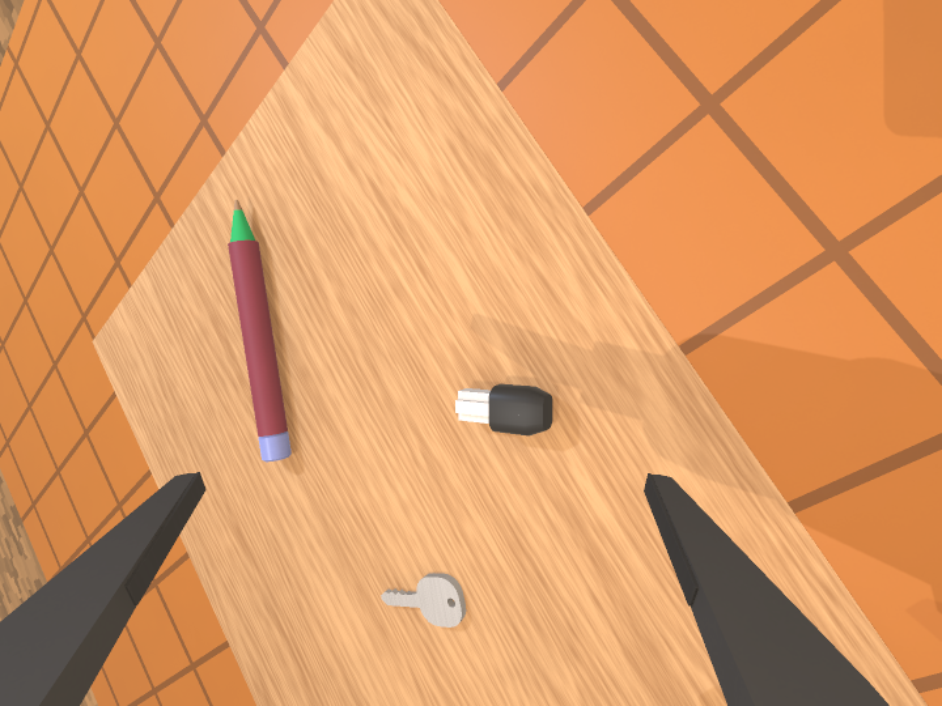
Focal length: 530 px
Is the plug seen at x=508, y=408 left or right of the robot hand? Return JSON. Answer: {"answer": "right"}
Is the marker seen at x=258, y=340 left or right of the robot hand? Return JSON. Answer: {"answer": "left"}
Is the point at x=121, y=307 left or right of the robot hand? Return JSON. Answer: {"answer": "left"}
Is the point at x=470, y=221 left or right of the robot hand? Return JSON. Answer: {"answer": "right"}
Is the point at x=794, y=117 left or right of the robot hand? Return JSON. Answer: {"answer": "right"}
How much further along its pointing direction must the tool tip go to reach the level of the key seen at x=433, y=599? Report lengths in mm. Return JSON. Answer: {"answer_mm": 54}
